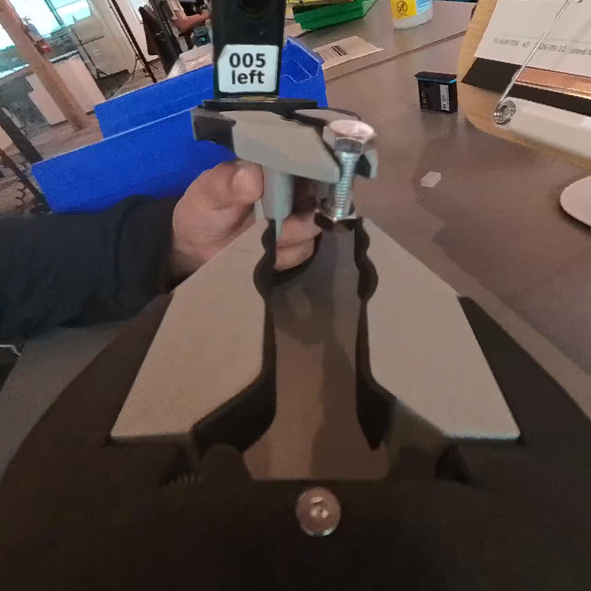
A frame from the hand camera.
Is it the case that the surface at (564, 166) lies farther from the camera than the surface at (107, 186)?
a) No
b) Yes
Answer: a
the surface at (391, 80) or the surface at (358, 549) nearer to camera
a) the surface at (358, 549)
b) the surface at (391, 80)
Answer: a
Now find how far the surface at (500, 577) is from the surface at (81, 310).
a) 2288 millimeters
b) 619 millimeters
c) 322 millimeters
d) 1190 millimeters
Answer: c
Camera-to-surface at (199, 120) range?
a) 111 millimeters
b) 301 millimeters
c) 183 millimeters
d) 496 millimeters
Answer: c
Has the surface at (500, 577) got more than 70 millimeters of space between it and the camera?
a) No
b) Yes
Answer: a
